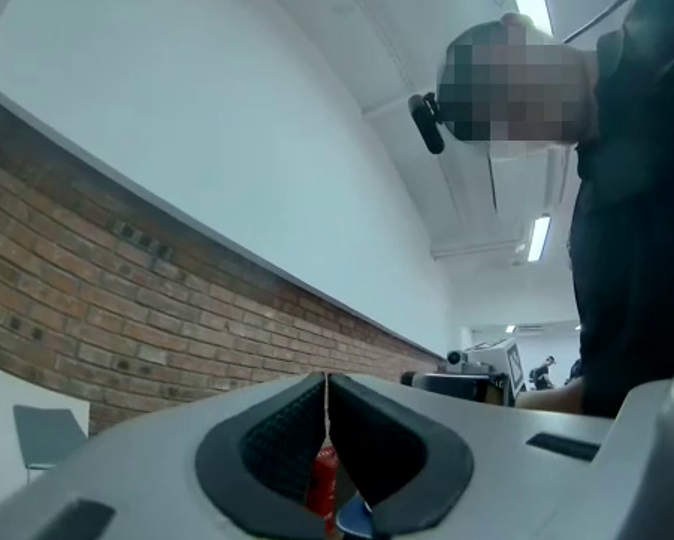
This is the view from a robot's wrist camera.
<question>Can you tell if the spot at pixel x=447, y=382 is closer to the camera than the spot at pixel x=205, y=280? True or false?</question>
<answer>True</answer>
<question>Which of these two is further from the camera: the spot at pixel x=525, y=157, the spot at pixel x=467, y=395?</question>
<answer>spot at pixel x=525, y=157</answer>
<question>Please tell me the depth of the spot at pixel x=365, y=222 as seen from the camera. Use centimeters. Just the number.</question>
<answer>160</answer>
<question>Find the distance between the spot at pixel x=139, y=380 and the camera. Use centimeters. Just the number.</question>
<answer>55</answer>
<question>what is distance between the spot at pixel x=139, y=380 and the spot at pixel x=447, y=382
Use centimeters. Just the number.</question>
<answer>87</answer>
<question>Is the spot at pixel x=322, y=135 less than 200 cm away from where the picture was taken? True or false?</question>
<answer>True</answer>
